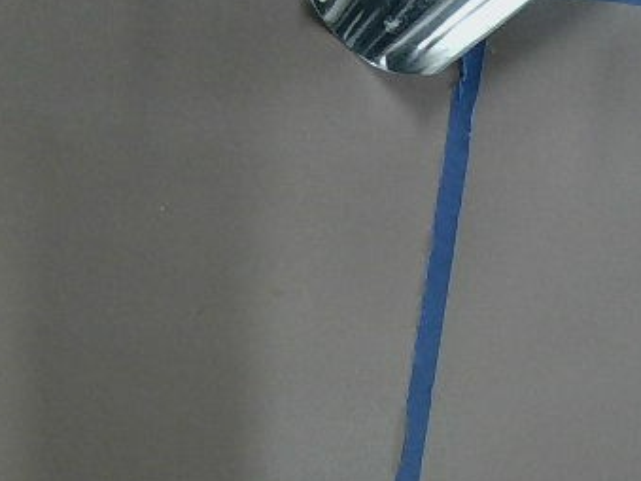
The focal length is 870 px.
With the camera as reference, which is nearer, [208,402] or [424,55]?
[424,55]

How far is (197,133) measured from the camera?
0.352 meters

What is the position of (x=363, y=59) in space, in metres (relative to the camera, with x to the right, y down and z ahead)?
(0.017, -0.071, 0.342)

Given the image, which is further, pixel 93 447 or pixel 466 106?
pixel 93 447

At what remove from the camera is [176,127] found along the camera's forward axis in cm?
35.2

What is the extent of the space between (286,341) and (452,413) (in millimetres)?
74

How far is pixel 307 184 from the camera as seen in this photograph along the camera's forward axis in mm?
351

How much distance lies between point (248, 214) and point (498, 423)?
5.22 inches

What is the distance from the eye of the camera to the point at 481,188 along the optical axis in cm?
34.5

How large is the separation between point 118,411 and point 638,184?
0.753 ft

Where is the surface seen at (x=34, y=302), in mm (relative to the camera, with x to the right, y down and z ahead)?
(-113, 24, 365)

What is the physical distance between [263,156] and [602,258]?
0.466 feet

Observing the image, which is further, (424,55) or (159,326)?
(159,326)

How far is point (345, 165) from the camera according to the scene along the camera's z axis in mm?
349

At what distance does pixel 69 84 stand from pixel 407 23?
134 millimetres

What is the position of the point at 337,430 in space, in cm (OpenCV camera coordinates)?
(0.7, 7.8, 36.1)

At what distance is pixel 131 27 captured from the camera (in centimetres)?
34.9

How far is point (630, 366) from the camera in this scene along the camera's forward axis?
348 millimetres

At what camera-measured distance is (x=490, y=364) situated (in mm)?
353

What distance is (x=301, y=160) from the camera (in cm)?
35.0
